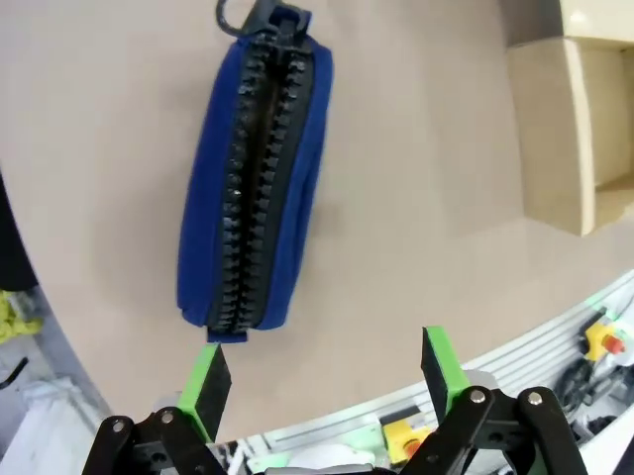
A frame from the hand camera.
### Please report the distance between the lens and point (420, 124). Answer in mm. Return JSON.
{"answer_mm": 297}

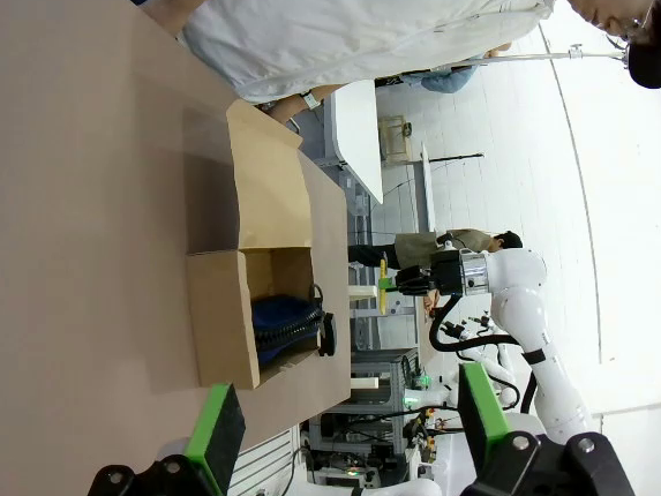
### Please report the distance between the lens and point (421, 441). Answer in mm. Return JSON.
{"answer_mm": 2684}

